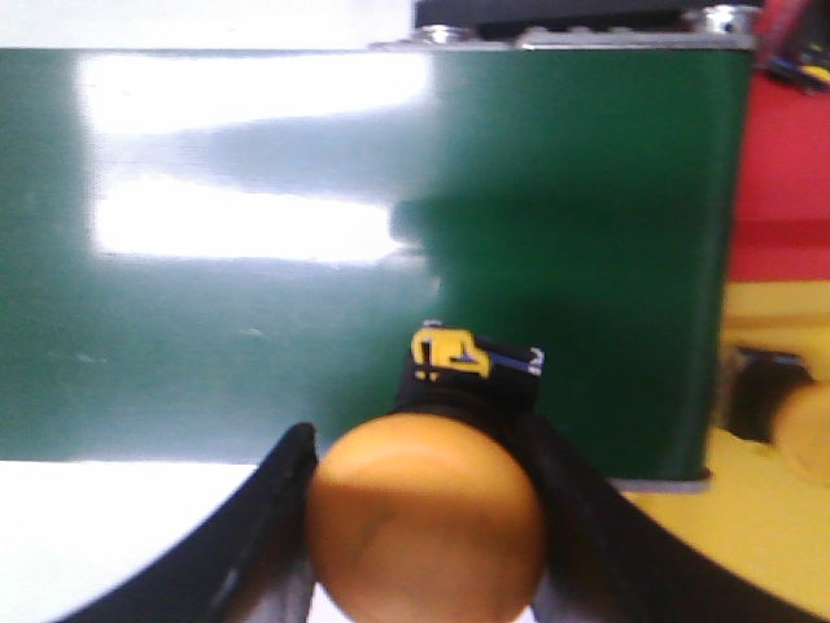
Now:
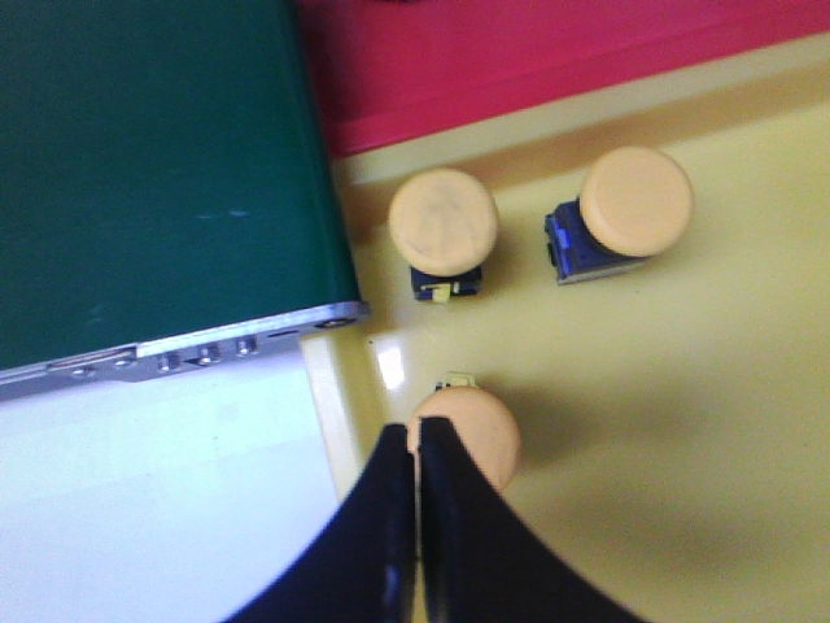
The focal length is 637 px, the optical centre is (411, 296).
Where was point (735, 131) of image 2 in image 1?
out of view
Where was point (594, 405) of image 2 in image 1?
out of view
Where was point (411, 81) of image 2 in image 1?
[767, 182]
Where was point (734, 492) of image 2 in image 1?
out of view
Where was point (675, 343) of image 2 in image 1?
out of view
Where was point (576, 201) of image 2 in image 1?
out of view
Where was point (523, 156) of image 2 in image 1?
out of view
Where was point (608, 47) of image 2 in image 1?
out of view
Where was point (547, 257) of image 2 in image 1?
out of view
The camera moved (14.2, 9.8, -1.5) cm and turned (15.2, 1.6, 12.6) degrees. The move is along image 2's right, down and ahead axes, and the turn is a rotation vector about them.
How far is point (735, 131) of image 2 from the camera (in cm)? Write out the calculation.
Match in image 1: out of view, so can't triangulate
Estimated depth ≈ 30.0 cm
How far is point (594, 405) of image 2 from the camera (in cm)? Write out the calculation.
Match in image 1: out of view, so can't triangulate
Estimated depth ≈ 28.2 cm
